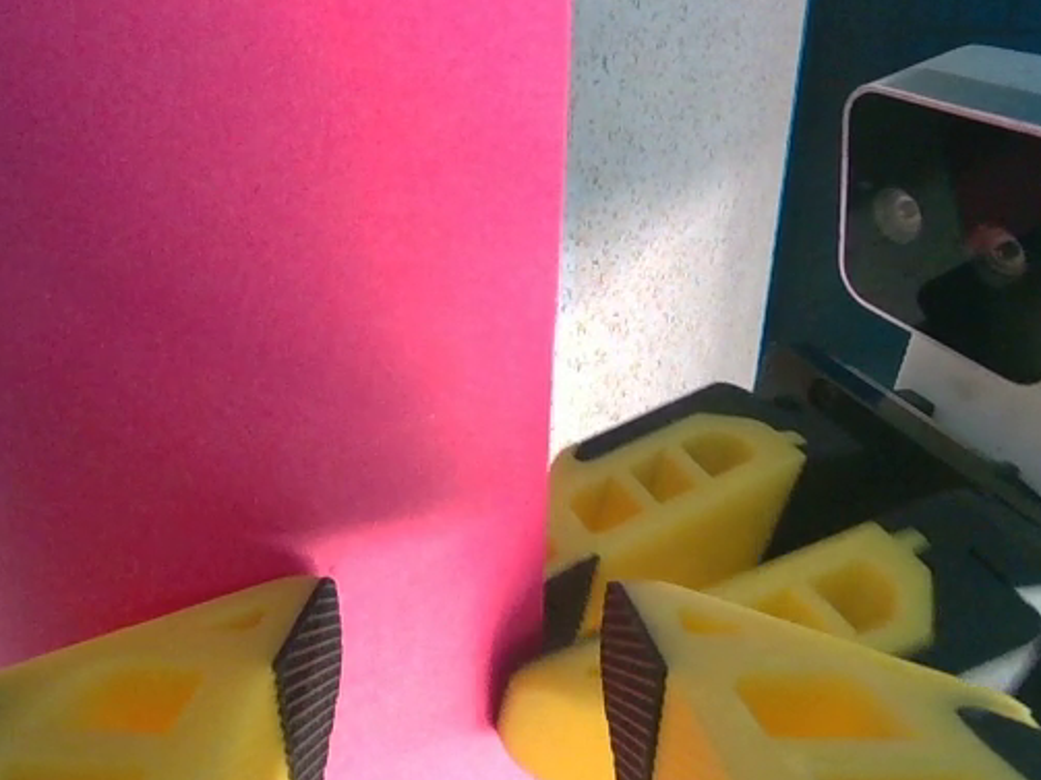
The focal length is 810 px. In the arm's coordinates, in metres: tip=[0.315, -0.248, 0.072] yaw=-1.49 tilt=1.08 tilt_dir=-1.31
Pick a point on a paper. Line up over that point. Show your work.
Paper: pixel (181, 172)
Going straight down, the gripper lands at: (362, 578)
Error right in the picture: about -0.014 m
Error up in the picture: about 0.051 m
Picture right, in the arm's axes = (cos(yaw), sin(yaw)) = (cos(-1.49), sin(-1.49)) = (0.081, -0.997)
Picture up, in the arm's axes = (-sin(yaw), cos(yaw)) = (0.997, 0.081)
Move = error right * picture right + error up * picture up = -0.014 * (0.081, -0.997) + 0.051 * (0.997, 0.081) = (0.050, 0.018) m
Target = tip + move = (0.315, -0.248) + (0.050, 0.018) = (0.365, -0.230) m
Length of the move = sqrt(0.050^2 + 0.018^2) = 0.053 m
Lined up before moving (within 0.02 m)? 0.053 >= 0.02, so no
